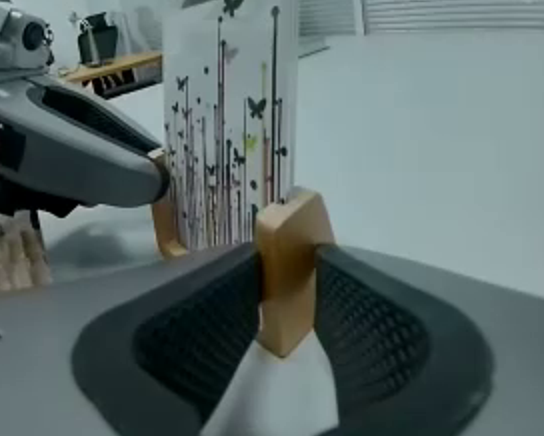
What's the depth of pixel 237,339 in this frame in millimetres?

116 mm or so.

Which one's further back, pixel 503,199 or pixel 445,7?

Pixel 445,7 lies farther out.

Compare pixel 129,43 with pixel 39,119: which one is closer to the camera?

Pixel 39,119, I think.

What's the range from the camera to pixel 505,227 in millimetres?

Depth: 164 mm.

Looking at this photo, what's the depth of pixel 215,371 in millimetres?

I'd say 103 mm.

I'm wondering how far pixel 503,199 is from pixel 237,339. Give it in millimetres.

About 188 mm apart.

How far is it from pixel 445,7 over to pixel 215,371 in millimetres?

About 1025 mm.

